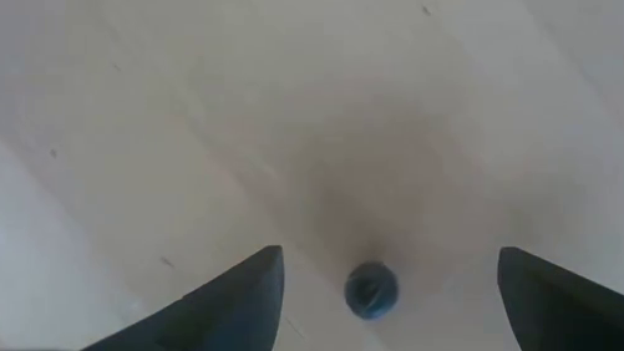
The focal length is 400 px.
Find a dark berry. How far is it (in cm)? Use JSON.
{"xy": [373, 290], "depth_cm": 11.1}
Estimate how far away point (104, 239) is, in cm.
11.7
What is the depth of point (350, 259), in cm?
11.4
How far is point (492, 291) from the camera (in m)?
0.112
